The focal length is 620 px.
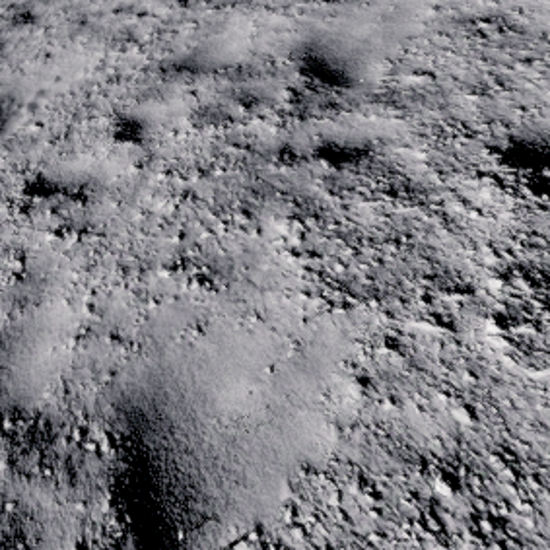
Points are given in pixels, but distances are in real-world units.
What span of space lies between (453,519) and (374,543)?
0.34m

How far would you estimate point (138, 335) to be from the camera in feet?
12.8

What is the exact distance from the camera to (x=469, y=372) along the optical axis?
10.5 ft

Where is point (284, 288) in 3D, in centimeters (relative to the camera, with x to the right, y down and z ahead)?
(4, 7, 388)

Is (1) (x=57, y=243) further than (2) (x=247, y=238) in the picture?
Yes

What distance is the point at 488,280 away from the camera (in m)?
3.55

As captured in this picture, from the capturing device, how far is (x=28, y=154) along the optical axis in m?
6.19

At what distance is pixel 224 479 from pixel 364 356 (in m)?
0.96

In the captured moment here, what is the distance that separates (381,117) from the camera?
193 inches

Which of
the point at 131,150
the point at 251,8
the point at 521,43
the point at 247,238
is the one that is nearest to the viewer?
the point at 247,238

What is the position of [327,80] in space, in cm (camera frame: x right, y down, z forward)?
(44, -174, 552)

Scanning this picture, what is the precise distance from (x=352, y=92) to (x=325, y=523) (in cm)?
360

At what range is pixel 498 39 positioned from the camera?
5.19m

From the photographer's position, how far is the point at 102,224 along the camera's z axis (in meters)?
4.87

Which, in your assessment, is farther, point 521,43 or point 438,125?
point 521,43

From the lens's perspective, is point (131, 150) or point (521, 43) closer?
point (521, 43)

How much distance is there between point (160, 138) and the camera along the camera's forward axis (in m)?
5.60

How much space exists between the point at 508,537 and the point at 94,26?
27.4 ft

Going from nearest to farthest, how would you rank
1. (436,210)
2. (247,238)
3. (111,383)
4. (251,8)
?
1. (111,383)
2. (436,210)
3. (247,238)
4. (251,8)

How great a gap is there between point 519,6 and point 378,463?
4.31 m

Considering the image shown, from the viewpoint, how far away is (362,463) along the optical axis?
2.99 m

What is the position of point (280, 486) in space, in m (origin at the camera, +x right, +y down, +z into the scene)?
(0.01, 0.98, 3.00)

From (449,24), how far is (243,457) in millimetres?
4305
